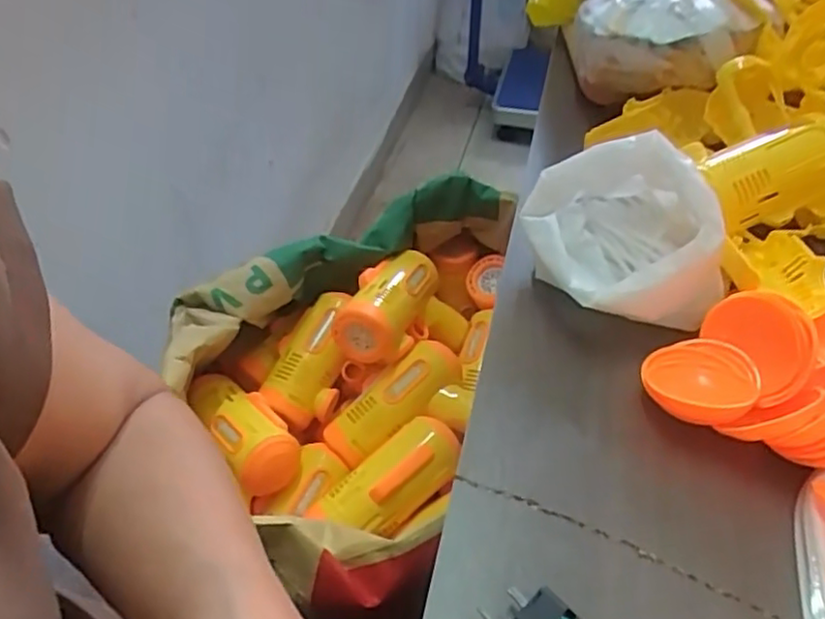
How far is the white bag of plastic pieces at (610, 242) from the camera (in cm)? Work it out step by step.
Opposite edges: (520, 219), (724, 220)
Actual size ~ 13.0 cm
Size in the image = sqrt((724 - 520)**2 + (220 - 219)**2) = 204 px
Focal length ~ 660 px
Distance = focal length * actual size / size in the image = 660 * 13.0 / 204 = 42.1 cm
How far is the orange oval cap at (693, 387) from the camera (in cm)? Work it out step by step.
Opposite edges: (640, 381), (760, 381)
Actual size ~ 6.7 cm
Size in the image = 760 - 640 = 120 px
Distance = focal length * actual size / size in the image = 660 * 6.7 / 120 = 36.9 cm
